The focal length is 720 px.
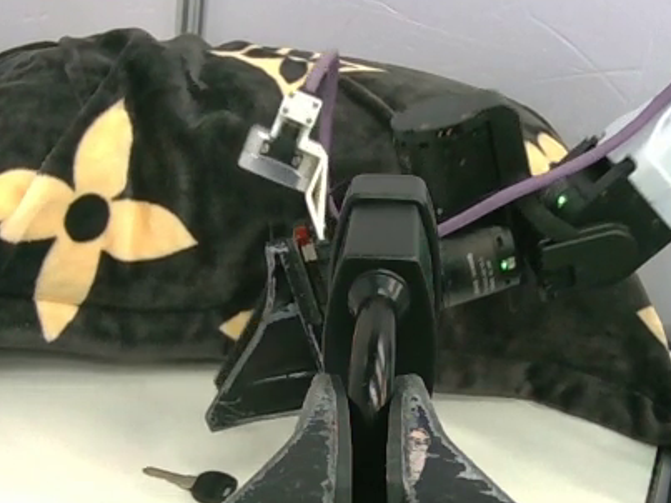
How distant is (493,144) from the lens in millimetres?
390

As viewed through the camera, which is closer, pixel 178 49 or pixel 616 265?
pixel 616 265

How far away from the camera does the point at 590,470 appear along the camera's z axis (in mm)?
549

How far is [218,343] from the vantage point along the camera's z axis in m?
0.570

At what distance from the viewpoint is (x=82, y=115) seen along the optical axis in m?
0.534

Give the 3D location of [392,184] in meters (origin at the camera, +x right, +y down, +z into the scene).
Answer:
(0.015, -0.017, 0.182)

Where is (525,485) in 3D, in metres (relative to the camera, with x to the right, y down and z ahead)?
(0.143, 0.176, 0.521)

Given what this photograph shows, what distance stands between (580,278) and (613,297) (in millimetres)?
215

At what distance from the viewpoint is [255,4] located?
96.1 cm

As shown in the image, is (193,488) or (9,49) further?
(9,49)

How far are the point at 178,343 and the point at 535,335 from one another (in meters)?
0.292

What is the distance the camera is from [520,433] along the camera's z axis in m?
0.575

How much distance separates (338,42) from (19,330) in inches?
22.19

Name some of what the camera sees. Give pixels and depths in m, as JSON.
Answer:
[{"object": "lock", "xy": [380, 253], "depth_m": 0.151}]

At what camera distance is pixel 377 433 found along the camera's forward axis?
0.361 ft

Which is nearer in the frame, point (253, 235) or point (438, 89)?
point (253, 235)

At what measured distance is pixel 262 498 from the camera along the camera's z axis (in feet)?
0.275

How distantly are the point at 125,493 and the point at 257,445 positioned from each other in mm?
98
